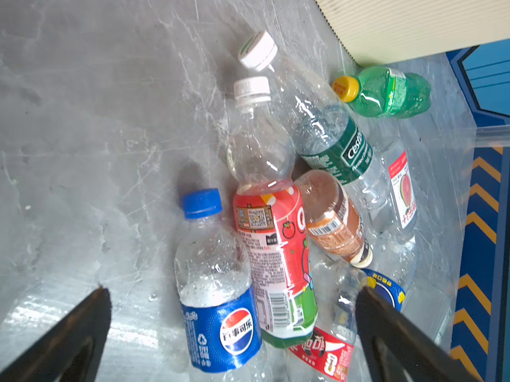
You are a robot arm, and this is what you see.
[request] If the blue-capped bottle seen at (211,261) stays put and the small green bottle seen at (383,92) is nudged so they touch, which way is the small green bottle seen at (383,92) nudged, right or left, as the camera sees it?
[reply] Left
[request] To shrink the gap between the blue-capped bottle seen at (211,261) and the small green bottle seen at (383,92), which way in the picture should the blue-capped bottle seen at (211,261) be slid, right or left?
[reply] Right
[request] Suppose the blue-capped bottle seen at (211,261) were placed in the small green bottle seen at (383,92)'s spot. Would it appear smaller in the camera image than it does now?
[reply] Yes
